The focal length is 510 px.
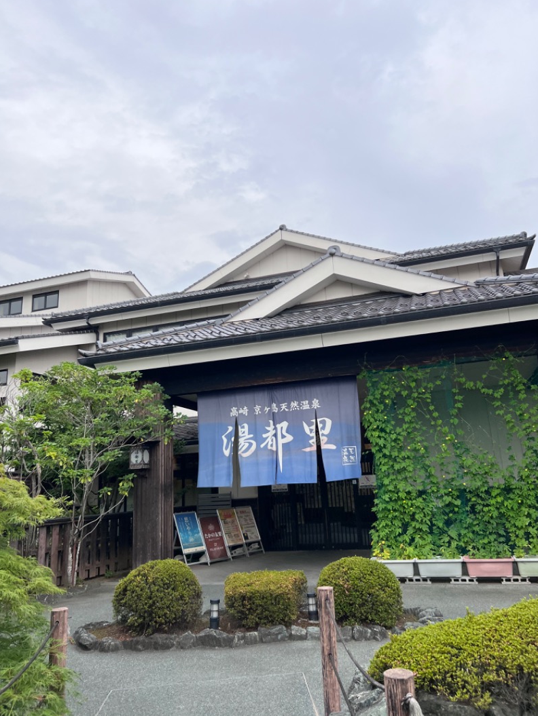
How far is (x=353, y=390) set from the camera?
30.4 ft

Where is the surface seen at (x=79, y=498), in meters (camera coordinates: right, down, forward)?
(-3.90, 2.88, 10.44)

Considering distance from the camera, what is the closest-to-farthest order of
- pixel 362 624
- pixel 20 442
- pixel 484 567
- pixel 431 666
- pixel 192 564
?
1. pixel 431 666
2. pixel 362 624
3. pixel 484 567
4. pixel 20 442
5. pixel 192 564

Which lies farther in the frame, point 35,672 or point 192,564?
point 192,564

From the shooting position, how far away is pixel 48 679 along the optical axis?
11.0 ft

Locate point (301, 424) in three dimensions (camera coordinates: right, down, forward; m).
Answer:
(0.59, 1.21, 9.29)

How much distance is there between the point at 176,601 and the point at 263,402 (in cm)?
434

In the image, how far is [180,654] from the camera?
5469 mm

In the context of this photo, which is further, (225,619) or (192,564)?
(192,564)

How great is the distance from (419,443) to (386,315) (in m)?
2.32

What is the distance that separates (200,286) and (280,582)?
13056 millimetres

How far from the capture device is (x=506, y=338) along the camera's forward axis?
8.59 m

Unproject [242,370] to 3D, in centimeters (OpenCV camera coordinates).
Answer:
(-51, 25, 986)

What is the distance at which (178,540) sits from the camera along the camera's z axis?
37.4 feet

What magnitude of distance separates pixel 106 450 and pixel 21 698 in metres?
6.98

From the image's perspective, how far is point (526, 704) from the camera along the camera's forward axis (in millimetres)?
3304

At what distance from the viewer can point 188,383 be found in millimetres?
10174

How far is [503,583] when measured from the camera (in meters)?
7.88

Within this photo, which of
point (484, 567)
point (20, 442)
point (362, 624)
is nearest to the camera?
point (362, 624)

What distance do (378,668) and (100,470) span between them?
851 cm

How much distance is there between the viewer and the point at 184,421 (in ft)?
33.7

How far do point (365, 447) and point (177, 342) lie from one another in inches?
233

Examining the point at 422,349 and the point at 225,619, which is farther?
the point at 422,349
